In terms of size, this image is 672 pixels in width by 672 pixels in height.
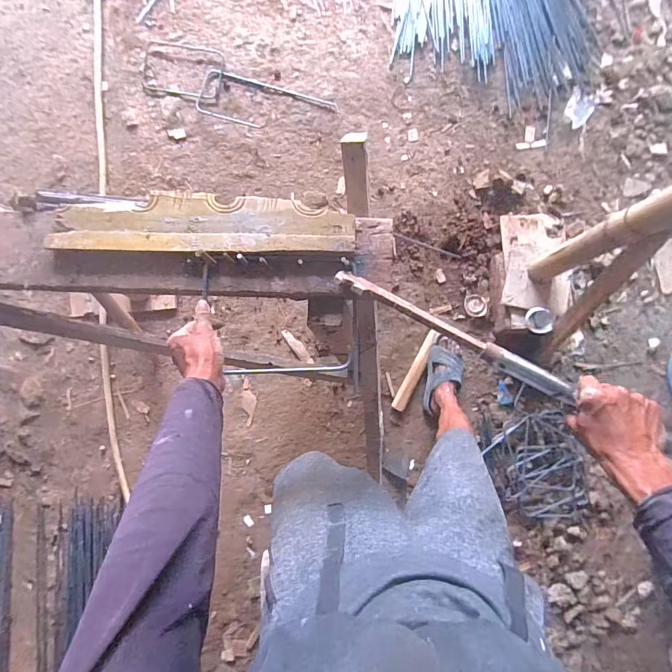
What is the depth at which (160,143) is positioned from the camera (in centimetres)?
141.9

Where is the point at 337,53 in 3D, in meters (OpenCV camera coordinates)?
(0.005, -0.997, 1.420)

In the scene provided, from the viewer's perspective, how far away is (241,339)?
54.62 inches

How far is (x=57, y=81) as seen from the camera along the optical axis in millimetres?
1430

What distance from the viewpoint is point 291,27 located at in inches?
55.61

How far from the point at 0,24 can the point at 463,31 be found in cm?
168.3

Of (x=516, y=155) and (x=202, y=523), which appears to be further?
(x=516, y=155)

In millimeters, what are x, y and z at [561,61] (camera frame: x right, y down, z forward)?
(817, -994, 1457)

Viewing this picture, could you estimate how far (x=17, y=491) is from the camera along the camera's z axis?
1520mm

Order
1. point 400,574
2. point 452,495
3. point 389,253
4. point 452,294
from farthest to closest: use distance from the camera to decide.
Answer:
point 452,294, point 452,495, point 389,253, point 400,574

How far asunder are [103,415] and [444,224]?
139.3 centimetres

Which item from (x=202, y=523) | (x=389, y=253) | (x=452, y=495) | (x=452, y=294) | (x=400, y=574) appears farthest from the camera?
(x=452, y=294)

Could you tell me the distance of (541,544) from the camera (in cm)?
140.6

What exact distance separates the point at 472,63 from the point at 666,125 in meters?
0.74

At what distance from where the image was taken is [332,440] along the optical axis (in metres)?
1.38

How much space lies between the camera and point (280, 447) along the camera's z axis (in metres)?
1.36

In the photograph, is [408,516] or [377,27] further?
[377,27]

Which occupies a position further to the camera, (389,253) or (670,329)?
(670,329)

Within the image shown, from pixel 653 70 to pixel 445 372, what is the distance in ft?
4.55

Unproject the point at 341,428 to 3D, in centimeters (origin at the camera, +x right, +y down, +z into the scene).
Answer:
(1.8, 31.6, 137.6)

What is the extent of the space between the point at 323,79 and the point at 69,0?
93.3 centimetres

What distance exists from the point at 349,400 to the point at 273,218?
34.98 inches

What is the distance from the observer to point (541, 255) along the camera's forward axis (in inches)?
50.48
